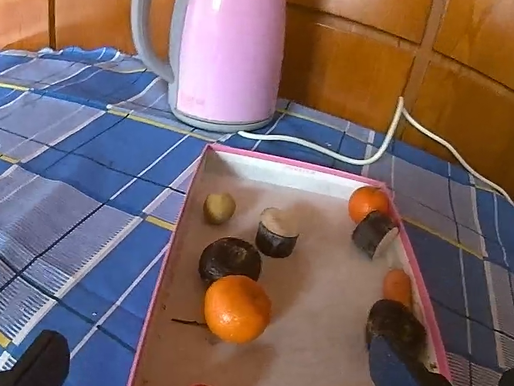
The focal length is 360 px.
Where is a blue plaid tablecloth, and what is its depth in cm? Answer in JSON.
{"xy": [16, 192], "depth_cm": 30.7}
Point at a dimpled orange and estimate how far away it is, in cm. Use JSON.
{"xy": [237, 308], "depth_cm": 19.5}
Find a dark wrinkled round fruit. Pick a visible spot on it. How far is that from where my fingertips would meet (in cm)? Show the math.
Where the fingertips would meet: at (217, 320), depth ≈ 13.1 cm
Dark wrinkled round fruit: at (229, 258), depth ≈ 23.8 cm
Forward = object depth - fingertip depth = 23.8 - 13.1 = 10.7 cm
Right of the fingertips ≈ 0.8 cm
Down from the fingertips ≈ -1.3 cm
Total distance = sqrt(forward^2 + right^2 + down^2) = sqrt(10.7^2 + 0.8^2 + (-1.3)^2) = 10.8 cm
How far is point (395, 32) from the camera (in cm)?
43.5
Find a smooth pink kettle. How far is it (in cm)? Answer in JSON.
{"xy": [229, 30], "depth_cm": 36.0}
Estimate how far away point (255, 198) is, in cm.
33.4
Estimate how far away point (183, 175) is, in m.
0.35
